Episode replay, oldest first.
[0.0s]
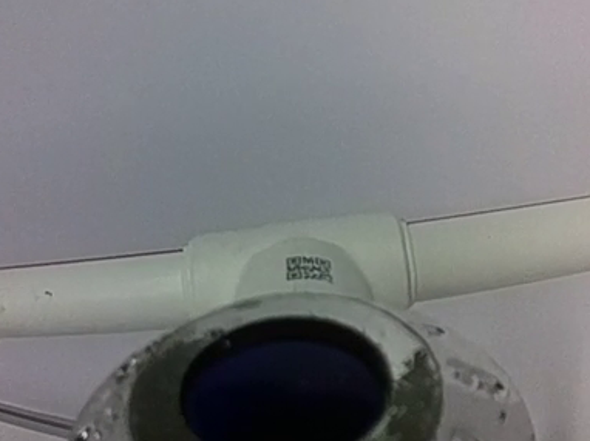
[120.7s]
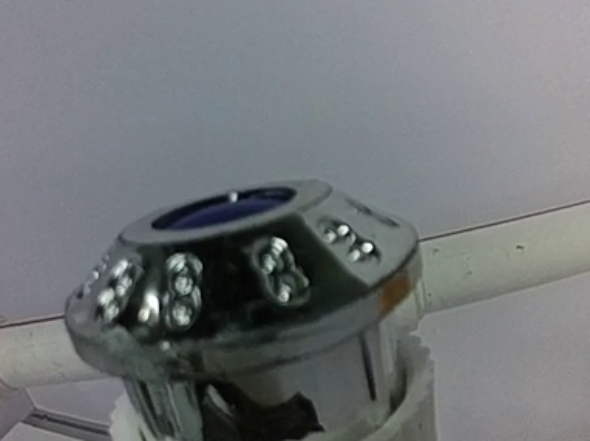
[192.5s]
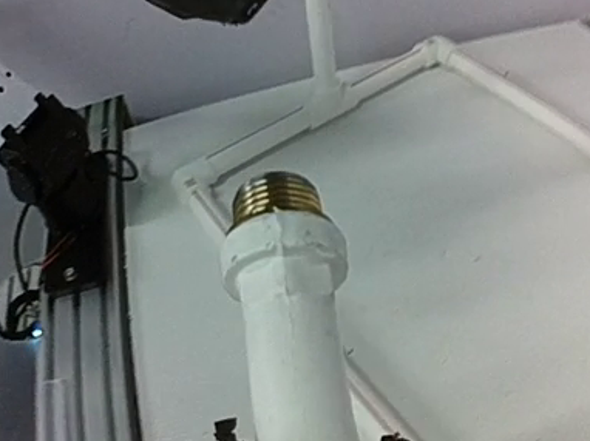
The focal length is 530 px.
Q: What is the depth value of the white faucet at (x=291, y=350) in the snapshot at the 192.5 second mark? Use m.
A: 0.098 metres
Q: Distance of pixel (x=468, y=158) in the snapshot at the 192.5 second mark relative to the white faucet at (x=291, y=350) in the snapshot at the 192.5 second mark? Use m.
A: 0.523 metres
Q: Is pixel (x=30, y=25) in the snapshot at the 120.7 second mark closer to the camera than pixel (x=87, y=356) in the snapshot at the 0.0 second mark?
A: yes
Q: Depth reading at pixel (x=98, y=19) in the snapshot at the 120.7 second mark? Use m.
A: 0.493 metres
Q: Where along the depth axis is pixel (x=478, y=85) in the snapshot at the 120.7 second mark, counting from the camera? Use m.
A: 0.401 metres
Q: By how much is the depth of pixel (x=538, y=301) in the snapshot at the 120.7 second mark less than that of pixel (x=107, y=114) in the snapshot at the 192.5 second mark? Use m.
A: 0.228 metres
